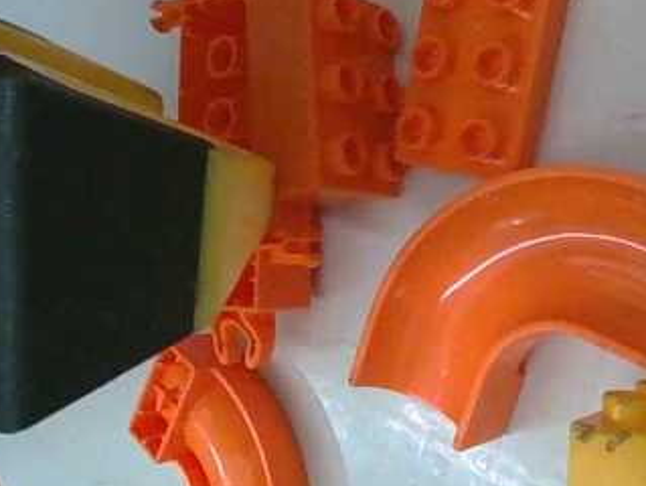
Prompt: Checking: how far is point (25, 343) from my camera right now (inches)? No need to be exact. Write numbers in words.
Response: five inches

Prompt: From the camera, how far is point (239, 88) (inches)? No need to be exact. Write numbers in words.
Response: eight inches

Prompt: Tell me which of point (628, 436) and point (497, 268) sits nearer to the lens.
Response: point (628, 436)

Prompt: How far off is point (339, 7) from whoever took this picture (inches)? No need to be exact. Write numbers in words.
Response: seven inches

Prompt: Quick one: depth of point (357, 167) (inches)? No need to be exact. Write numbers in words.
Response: seven inches

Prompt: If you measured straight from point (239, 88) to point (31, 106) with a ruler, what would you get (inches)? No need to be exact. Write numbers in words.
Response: four inches

